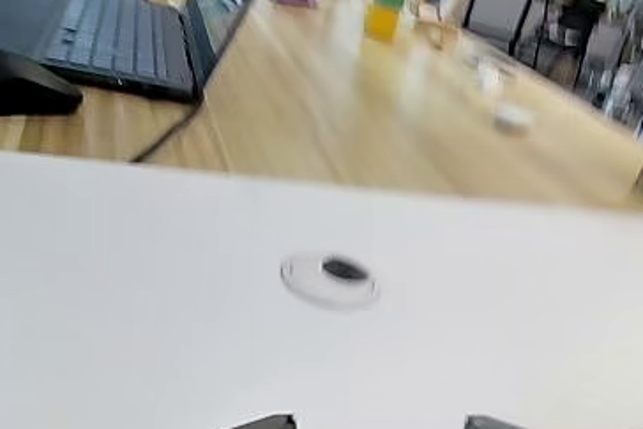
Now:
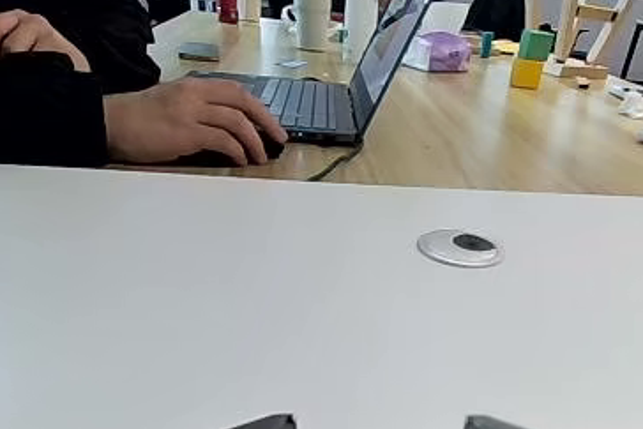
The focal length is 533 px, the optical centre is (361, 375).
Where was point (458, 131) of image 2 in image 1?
[314, 92]
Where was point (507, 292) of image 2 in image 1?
[385, 339]
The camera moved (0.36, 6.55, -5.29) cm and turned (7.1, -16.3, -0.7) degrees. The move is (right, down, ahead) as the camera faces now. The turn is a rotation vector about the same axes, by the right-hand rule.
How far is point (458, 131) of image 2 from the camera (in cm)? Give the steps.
Match in image 1: (314, 92)
Lens distortion: small
With the camera's turn undone = (314, 92) rotated by (-7.1, 16.3, 0.7) degrees = (469, 169)
Disparity in y = 169 - 131 = 38 px
Pixels from centre = 169 - 375 = -206 px
Depth = (focal length * move down - pixels from centre * move ahead) / disparity = (533 * 6.55 - (-206) * (-5.29)) / 38 = (3491.15 - 1089.74) / 38 = 2401.41 / 38 = 63.2 cm
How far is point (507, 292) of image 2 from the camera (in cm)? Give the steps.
Match in image 1: (385, 339)
Lens distortion: small
With the camera's turn undone = (385, 339) rotated by (-7.1, 16.3, 0.7) degrees = (543, 407)
Disparity in y = 407 - 292 = 115 px
Pixels from centre = 407 - 375 = 32 px
Depth = (focal length * move down - pixels from centre * move ahead) / disparity = (533 * 6.55 - 32 * (-5.29)) / 115 = (3491.15 - (-169.28)) / 115 = 3660.43 / 115 = 31.8 cm
